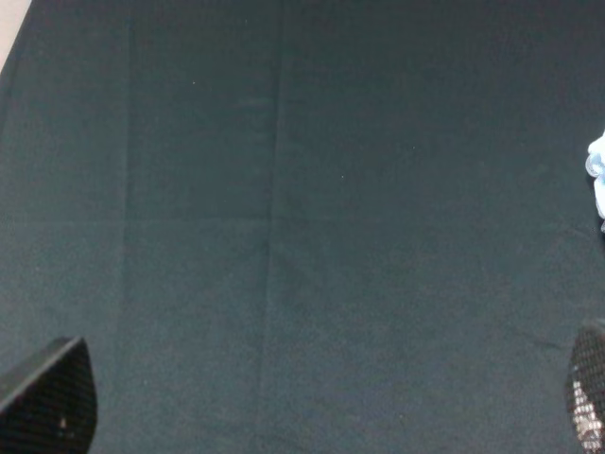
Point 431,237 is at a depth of 39.9 cm.
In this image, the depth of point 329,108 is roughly 45.9 cm.
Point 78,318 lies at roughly 36.6 cm from the camera.
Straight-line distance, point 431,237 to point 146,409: 21.5 cm.
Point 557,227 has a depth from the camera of 40.4 cm.
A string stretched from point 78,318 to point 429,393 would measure 22.2 cm.
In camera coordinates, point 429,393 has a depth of 34.4 cm.
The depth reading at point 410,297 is 37.6 cm.
